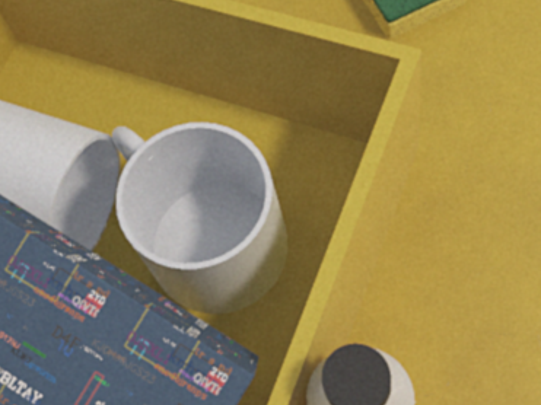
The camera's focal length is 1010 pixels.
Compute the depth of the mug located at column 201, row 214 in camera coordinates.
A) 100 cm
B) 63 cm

B

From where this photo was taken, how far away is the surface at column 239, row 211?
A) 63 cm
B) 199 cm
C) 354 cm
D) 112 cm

A

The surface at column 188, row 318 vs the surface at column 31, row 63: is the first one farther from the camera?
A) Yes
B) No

B

